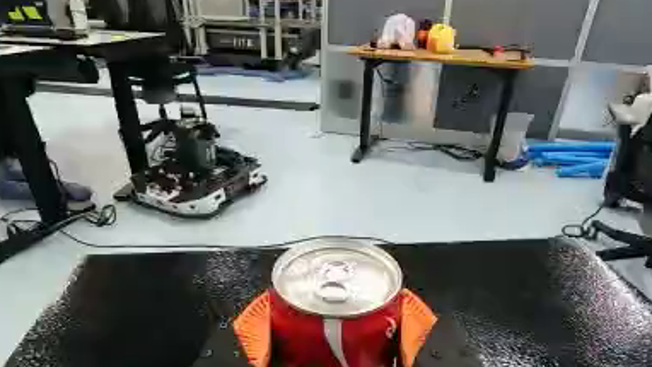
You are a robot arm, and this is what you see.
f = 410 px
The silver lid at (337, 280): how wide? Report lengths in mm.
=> ~53 millimeters
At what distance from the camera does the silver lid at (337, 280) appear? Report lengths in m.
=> ~0.164 meters
